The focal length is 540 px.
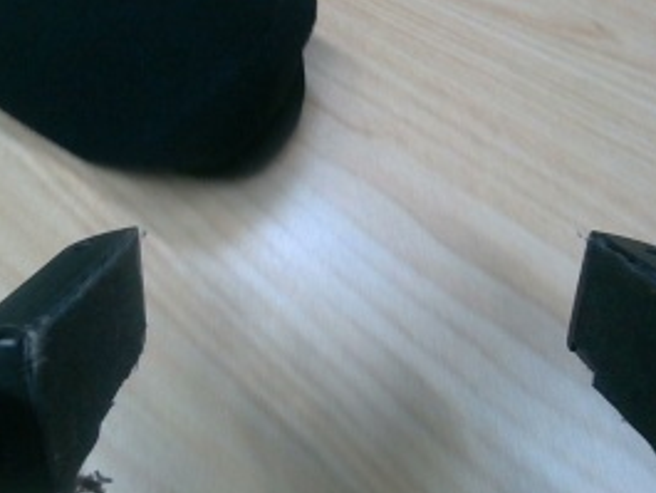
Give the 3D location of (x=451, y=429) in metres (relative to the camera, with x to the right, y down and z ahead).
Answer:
(0.029, 0.043, 0.130)

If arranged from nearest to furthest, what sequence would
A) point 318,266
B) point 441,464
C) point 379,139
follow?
point 441,464 → point 318,266 → point 379,139

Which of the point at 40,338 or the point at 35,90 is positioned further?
the point at 35,90

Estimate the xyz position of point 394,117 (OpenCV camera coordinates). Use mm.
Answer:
(22, -42, 176)

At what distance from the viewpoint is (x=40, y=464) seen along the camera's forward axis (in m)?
0.066

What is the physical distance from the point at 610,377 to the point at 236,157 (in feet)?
0.373

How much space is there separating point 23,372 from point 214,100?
11.0cm

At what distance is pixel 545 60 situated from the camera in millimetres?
191

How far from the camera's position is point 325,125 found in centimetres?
17.3

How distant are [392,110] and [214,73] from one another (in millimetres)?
59

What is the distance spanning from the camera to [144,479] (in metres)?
0.121

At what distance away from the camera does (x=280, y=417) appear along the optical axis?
0.129 m

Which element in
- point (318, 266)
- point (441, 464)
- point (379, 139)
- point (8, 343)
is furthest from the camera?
point (379, 139)

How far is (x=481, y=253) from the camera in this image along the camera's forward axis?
153 mm

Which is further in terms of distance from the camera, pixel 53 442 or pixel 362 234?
pixel 362 234

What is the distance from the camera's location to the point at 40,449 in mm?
65

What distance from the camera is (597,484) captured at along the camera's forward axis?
126 mm

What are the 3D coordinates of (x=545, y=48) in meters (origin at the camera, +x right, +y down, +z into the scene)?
(0.078, -0.071, 0.194)

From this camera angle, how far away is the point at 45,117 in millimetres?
163

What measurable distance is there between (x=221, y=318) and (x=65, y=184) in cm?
6.6

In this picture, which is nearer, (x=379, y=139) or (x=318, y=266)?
(x=318, y=266)
